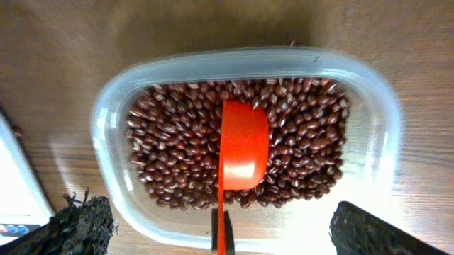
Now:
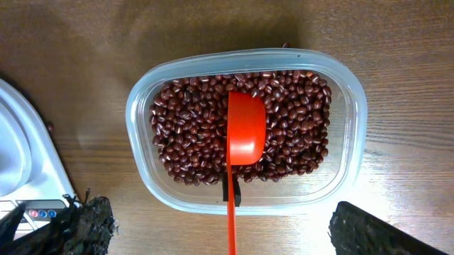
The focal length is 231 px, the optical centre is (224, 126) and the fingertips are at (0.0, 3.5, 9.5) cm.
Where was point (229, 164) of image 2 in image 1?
[221, 189]
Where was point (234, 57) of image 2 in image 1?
[231, 59]
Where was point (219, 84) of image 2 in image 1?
[212, 91]
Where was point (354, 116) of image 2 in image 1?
[382, 130]
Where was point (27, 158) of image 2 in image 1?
out of view
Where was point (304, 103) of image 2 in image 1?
[316, 117]
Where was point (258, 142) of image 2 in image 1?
[258, 162]
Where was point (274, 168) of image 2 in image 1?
[276, 191]
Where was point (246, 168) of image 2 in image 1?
[243, 191]
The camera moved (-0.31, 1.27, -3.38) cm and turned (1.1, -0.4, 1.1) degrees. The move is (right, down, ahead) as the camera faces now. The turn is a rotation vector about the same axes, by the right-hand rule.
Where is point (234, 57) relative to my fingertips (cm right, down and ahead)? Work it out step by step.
Match in image 1: (231, 59)
Lens distortion: small
With the camera's turn undone = (231, 59) rotated by (-1.1, 0.4, -1.1) degrees = (231, 64)
Shift in y = 64 - 57 = 7 px, too small to triangulate
Depth: about 14.4 cm
Right of the camera = (x - centre x) * depth / focal length = (234 - 224) * 14.4 / 231 = 0.6 cm
Down from the camera = (y - centre y) * depth / focal length = (57 - 126) * 14.4 / 231 = -4.3 cm
From the fingertips = (right, down, depth) - fingertips = (0.6, -4.3, 14.4) - (0.0, 3.5, 9.5) = (0.6, -7.8, 4.9) cm
If I closed now, would that point be between the fingertips? no
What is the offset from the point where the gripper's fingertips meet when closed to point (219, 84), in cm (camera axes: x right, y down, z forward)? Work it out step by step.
Match in image 1: (212, 91)
Lens distortion: small
With the camera's turn undone = (212, 91) rotated by (-1.1, 0.4, -1.1) degrees = (213, 96)
Shift in y = 96 - 84 = 12 px
Pixels from centre = 96 - 126 = -30 px
Depth = (focal length * move down - pixels from centre * move ahead) / shift = (231 * 1.27 - (-30) * (-3.38)) / 12 = (293.37 - 101.4) / 12 = 191.97 / 12 = 16.0 cm
Right of the camera = (x - centre x) * depth / focal length = (219 - 224) * 16.0 / 231 = -0.3 cm
Down from the camera = (y - centre y) * depth / focal length = (84 - 126) * 16.0 / 231 = -2.9 cm
From the fingertips = (right, down, depth) - fingertips = (-0.3, -2.9, 16.0) - (0.0, 3.5, 9.5) = (-0.3, -6.4, 6.5) cm
If I closed now, would that point be between the fingertips? no
